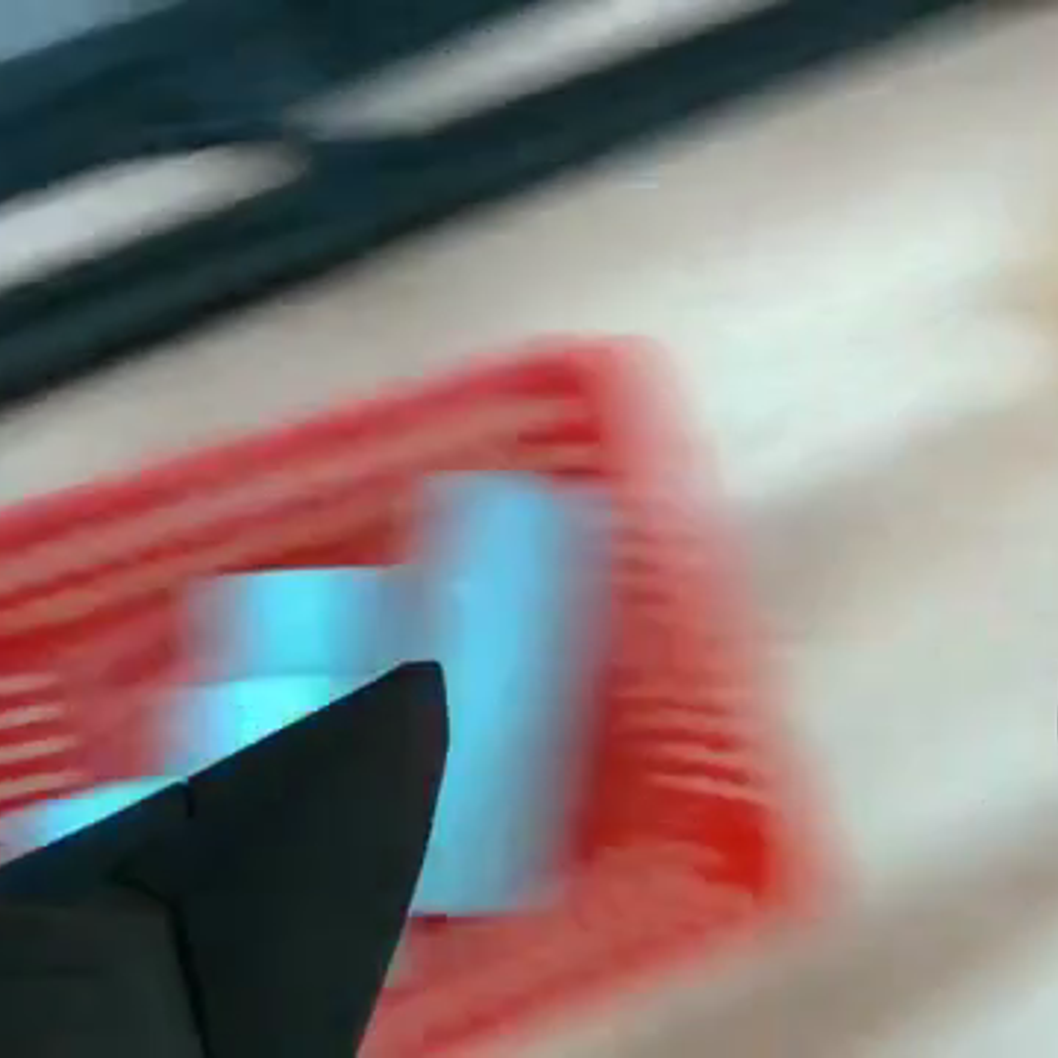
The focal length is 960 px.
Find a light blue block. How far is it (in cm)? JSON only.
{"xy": [512, 548], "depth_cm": 19.0}
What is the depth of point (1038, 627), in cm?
23.7
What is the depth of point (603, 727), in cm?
21.8
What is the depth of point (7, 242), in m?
0.21
